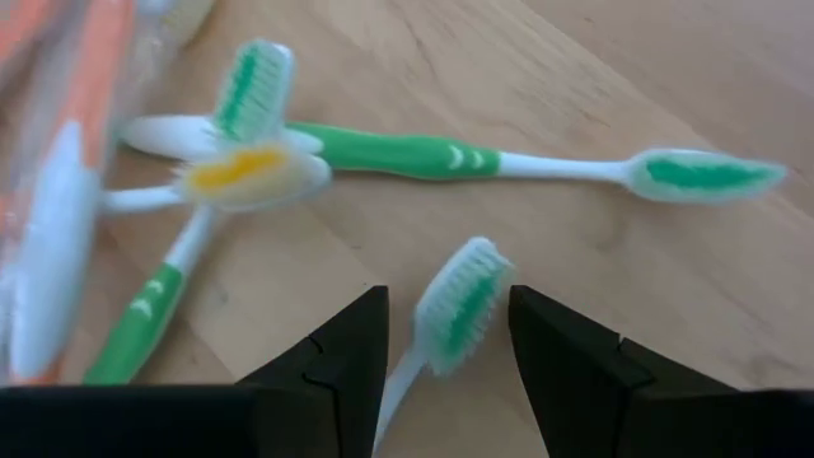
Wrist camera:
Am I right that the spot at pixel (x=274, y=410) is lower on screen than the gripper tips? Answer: Yes.
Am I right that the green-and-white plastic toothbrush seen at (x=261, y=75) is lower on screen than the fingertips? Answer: No.
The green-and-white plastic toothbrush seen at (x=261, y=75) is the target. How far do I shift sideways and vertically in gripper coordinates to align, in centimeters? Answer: Left by 4.8 centimeters, up by 5.6 centimeters.
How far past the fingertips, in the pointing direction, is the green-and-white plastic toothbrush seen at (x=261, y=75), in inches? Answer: 0.6 inches.
